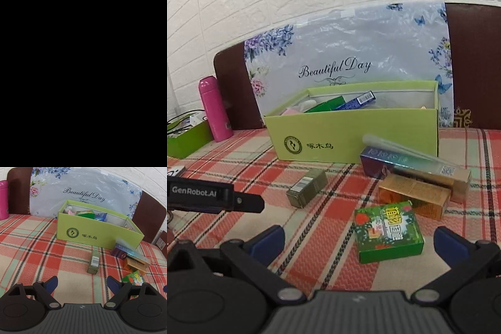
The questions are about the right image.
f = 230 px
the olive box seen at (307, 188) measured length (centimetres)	7
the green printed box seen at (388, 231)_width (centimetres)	6
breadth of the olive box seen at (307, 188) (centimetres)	3
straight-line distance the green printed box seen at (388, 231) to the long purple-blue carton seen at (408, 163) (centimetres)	10
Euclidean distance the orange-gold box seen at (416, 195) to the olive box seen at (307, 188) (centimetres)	14
